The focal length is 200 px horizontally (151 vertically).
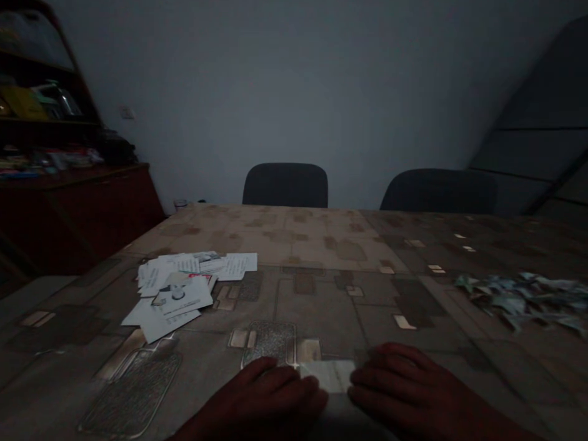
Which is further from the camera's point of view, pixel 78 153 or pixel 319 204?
pixel 78 153

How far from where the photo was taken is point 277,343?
0.261 meters

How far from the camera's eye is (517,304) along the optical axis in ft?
1.146

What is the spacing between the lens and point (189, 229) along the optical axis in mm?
538

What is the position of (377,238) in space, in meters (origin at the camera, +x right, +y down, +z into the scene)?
(0.215, 0.063, 0.541)

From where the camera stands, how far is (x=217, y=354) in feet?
0.788

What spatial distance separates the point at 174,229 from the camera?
53.3 centimetres

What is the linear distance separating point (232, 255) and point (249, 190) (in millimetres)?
591

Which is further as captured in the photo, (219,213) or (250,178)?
(250,178)

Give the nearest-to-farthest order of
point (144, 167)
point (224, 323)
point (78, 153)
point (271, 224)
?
point (224, 323) < point (271, 224) < point (78, 153) < point (144, 167)

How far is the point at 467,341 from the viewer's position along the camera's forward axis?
11.34 inches

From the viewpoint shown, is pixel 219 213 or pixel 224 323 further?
pixel 219 213

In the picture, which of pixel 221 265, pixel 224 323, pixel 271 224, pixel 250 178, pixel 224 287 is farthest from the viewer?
pixel 250 178

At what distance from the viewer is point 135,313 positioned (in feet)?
0.891

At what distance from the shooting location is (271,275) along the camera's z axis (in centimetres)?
38.3

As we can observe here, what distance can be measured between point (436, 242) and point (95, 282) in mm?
764

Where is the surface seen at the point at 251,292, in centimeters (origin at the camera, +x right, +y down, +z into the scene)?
(-7.4, 16.6, 33.7)

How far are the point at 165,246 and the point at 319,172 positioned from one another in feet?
2.375

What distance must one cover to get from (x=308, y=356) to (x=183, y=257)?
307mm

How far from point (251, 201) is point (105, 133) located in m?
1.328

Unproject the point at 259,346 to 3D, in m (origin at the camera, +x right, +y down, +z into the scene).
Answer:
(-0.046, 0.218, 0.254)

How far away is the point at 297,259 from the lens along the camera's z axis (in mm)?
435

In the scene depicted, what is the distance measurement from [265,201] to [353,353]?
79.0 centimetres
